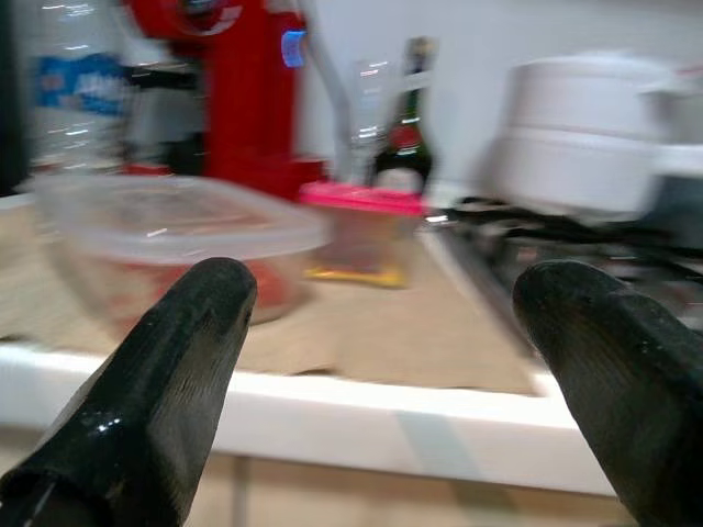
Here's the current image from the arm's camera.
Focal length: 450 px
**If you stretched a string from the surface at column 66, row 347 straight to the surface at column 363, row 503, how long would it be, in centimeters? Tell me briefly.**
The surface at column 66, row 347 and the surface at column 363, row 503 are 16.1 cm apart.

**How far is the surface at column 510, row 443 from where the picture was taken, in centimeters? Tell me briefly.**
In camera coordinates, the surface at column 510, row 443 has a depth of 19.7 cm.

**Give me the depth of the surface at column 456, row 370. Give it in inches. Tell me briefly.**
The surface at column 456, row 370 lies at roughly 9.3 in from the camera.

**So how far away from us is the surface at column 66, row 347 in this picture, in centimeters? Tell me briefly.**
In this image, the depth of the surface at column 66, row 347 is roughly 20.9 cm.

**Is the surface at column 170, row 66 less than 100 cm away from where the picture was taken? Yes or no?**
yes

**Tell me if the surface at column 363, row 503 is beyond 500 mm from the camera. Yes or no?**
no

